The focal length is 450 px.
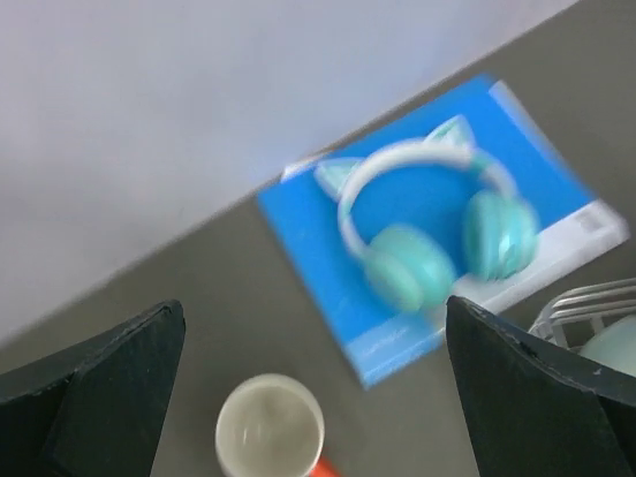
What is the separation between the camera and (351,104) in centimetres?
50.3

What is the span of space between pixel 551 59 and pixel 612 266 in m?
0.261

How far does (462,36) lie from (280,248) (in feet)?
1.035

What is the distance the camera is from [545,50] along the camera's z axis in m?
0.553

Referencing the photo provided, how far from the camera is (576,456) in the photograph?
73mm

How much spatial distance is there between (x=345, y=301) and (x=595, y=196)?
29.0 cm

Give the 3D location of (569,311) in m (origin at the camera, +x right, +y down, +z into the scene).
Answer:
(0.248, 0.072, 0.443)

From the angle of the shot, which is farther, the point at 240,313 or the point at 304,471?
the point at 240,313

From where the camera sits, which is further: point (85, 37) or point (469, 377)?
point (85, 37)

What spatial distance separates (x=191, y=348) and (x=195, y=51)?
0.281m

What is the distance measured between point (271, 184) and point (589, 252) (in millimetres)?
340

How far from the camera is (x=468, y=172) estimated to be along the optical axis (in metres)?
0.488

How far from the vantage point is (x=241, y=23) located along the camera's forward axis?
33.4 centimetres

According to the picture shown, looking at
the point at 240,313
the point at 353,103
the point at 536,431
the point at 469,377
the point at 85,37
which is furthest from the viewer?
the point at 353,103

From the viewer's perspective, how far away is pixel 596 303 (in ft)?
1.468

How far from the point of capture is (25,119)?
0.977 feet

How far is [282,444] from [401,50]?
39.4 centimetres

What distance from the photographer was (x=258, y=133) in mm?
451

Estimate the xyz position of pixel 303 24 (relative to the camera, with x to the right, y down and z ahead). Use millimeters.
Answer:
(-12, -174, 370)

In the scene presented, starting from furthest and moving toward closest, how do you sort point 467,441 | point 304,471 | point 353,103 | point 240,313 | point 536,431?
point 353,103
point 240,313
point 467,441
point 304,471
point 536,431

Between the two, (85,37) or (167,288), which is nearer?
(85,37)

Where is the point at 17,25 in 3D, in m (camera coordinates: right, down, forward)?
(-0.168, -0.119, 0.249)

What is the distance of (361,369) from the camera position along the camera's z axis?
42.6 cm
